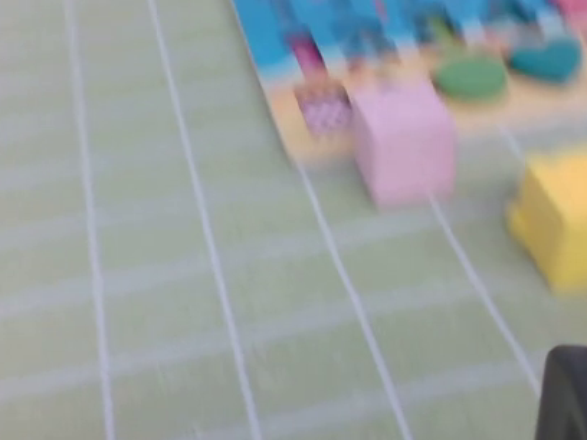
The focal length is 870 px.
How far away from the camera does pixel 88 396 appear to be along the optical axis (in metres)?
0.30

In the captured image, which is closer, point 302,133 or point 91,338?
point 91,338

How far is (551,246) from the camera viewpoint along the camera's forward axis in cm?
32.3

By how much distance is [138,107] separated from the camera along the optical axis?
429 mm

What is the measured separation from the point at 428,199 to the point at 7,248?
0.575 ft

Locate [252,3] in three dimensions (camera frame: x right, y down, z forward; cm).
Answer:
(-2.3, -12.2, 48.6)

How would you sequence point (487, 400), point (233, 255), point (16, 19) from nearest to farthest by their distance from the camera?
point (487, 400) → point (233, 255) → point (16, 19)

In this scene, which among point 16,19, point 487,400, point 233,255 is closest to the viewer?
point 487,400

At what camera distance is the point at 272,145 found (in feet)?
1.32

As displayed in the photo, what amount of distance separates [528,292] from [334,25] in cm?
19.9

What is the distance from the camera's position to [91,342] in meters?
0.32

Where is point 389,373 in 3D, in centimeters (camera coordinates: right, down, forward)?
(3.3, 5.3, 30.5)

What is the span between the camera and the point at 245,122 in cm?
41.6

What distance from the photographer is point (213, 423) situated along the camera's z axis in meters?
0.29

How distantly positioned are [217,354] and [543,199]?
13.1 centimetres

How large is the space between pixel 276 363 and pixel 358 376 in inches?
1.14

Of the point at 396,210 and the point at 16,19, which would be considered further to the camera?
the point at 16,19

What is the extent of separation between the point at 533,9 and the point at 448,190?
0.15m

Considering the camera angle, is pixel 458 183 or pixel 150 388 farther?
pixel 458 183

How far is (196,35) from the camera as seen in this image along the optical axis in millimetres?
476

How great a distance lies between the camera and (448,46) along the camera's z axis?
0.44 metres

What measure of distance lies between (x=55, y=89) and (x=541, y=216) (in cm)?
25.2

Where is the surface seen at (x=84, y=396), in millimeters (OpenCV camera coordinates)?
(-72, 60, 302)
